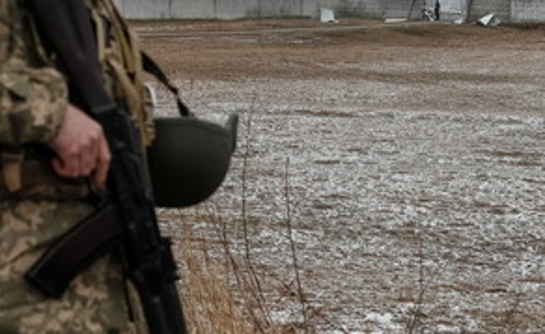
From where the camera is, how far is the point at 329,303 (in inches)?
240

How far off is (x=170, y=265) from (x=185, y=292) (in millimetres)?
2685

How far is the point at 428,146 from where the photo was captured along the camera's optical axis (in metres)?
12.5

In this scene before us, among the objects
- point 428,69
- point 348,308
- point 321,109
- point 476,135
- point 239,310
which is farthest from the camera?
point 428,69

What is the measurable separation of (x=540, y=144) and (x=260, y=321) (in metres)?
9.10

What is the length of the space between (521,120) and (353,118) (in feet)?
7.10

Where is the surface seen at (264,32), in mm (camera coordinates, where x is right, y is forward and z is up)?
(-269, 38065, 4320)

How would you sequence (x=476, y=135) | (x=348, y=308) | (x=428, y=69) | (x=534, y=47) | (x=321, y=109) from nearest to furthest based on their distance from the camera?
(x=348, y=308)
(x=476, y=135)
(x=321, y=109)
(x=428, y=69)
(x=534, y=47)

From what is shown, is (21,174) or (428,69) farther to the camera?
(428,69)

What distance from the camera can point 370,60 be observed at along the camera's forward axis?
2725cm

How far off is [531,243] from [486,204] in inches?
55.8

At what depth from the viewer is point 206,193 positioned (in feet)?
8.62

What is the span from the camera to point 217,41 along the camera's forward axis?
108 ft

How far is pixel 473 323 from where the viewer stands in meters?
5.77

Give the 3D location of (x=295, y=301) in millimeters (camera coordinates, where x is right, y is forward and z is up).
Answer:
(120, 6054, -681)

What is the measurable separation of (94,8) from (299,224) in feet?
19.7

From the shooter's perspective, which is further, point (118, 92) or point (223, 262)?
point (223, 262)

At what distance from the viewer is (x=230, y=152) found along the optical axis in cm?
257

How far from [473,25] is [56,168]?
40498mm

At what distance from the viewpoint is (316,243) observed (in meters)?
7.74

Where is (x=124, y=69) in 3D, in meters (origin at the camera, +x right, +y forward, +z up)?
(-0.31, 2.48, 0.20)

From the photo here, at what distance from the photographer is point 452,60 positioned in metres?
27.4

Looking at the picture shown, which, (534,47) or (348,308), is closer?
(348,308)
